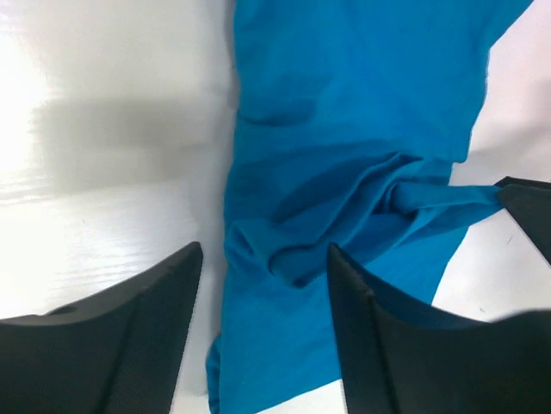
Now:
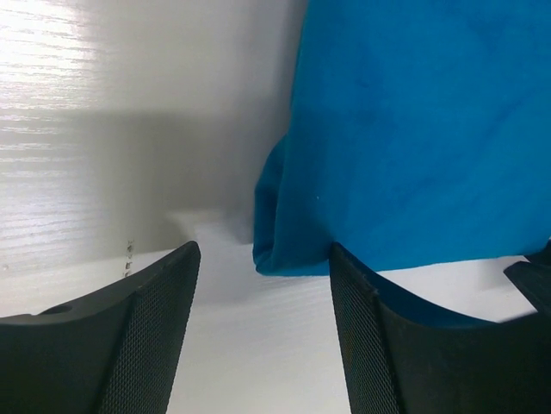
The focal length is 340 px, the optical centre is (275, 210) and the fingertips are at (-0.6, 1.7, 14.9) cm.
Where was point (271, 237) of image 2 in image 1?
[217, 396]
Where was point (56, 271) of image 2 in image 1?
out of view
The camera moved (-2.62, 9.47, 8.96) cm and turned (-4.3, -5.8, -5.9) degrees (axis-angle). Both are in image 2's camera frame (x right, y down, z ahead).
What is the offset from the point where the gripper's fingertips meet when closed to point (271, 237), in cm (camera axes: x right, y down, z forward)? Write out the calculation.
In image 1: (217, 396)
Lens distortion: small
Without the rotation = (217, 396) rotated by (4.3, 5.8, 5.9) degrees = (237, 357)
Parallax in y = 357 − 237 = 120 px
Pixels from centre = 357 − 210 = 147 px
Depth = (focal length × move down − pixels from centre × move ahead) ÷ parallax = (340 × 9.47 − 147 × 8.96) ÷ 120 = (3219.8 − 1317.12) ÷ 120 = 1902.68 ÷ 120 = 15.9 cm
Right of the camera = (x − centre x) × depth ÷ focal length = (271 − 275) × 15.9 ÷ 340 = -0.2 cm
Down from the camera = (y − centre y) × depth ÷ focal length = (237 − 210) × 15.9 ÷ 340 = 1.3 cm
Offset = (right, down, depth) − fingertips = (-0.2, 1.3, 15.9) − (-0.6, 1.7, 14.9) = (0.4, -0.4, 1.0) cm
Between the fingers? maybe
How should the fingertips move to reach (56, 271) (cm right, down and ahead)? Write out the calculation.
In image 1: out of view, so can't triangulate
Estimated depth ≈ 13.8 cm
Right of the camera = (x − centre x) × depth ÷ focal length = (56 − 275) × 13.8 ÷ 340 = -8.9 cm
Down from the camera = (y − centre y) × depth ÷ focal length = (271 − 210) × 13.8 ÷ 340 = 2.5 cm
Offset = (right, down, depth) − fingertips = (-8.9, 2.5, 13.8) − (-0.6, 1.7, 14.9) = (-8.3, 0.8, -1.1) cm
Between the fingers? no
